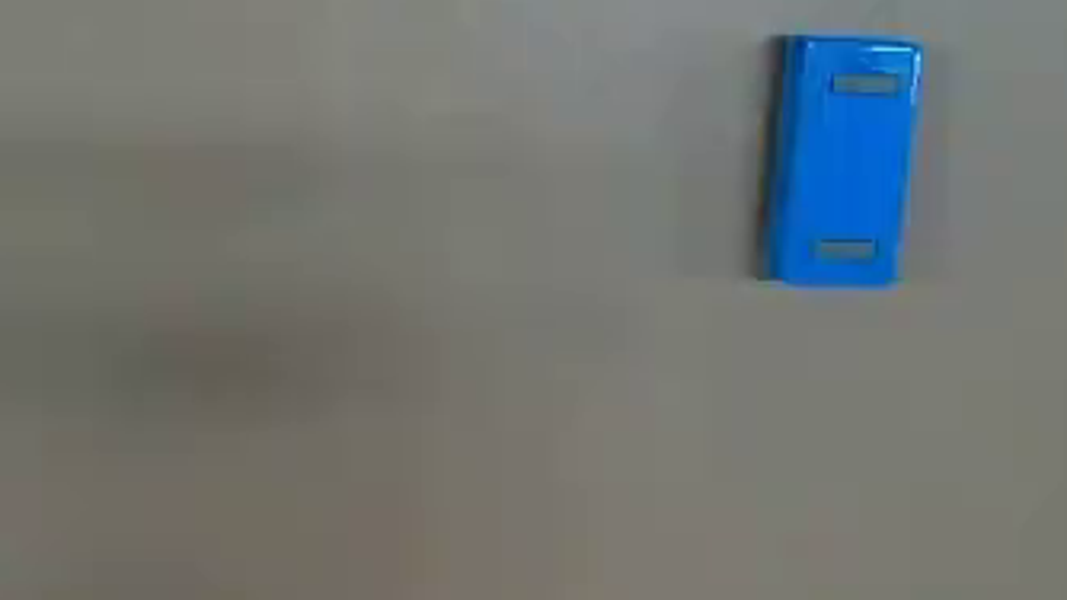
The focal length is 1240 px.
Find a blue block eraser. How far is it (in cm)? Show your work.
Location: (851, 84)
Edges: (830, 284), (855, 37)
Apparent span = √((855 - 830)² + (284 - 37)²) = 248 px
Real span ≈ 10.7 cm
Distance = focal length × real span / apparent span = 1240 × 10.7 / 248 = 53.5 cm
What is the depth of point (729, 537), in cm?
59.4
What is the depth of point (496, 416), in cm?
58.8
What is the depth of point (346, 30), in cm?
56.1
